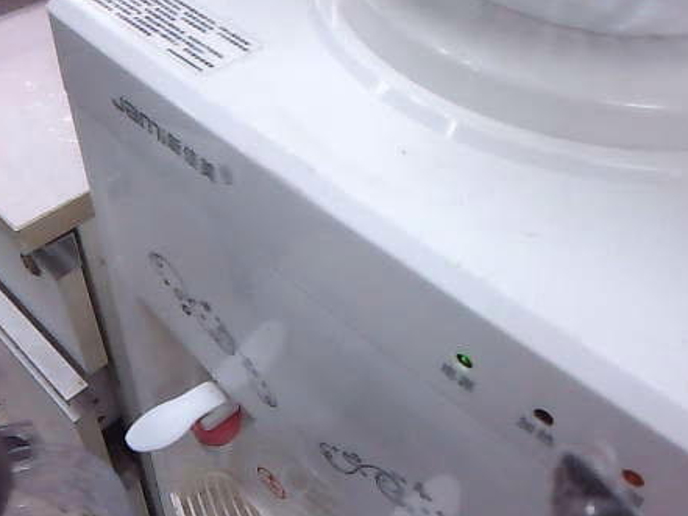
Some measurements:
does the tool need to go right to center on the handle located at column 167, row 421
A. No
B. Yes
A
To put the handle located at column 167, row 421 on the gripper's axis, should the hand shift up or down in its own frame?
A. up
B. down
B
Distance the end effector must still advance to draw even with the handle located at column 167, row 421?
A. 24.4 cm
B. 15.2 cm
B
